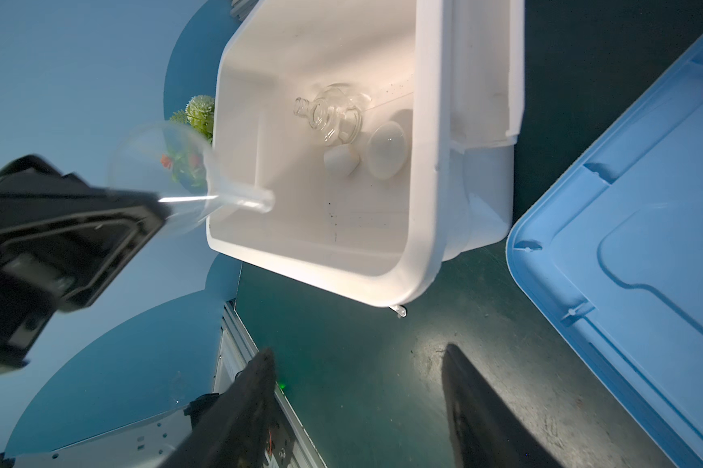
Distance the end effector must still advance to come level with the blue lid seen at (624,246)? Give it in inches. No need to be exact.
about 4 in
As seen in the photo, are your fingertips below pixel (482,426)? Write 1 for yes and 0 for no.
0
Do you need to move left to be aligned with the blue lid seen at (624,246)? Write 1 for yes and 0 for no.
0
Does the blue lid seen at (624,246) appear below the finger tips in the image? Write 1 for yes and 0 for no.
0
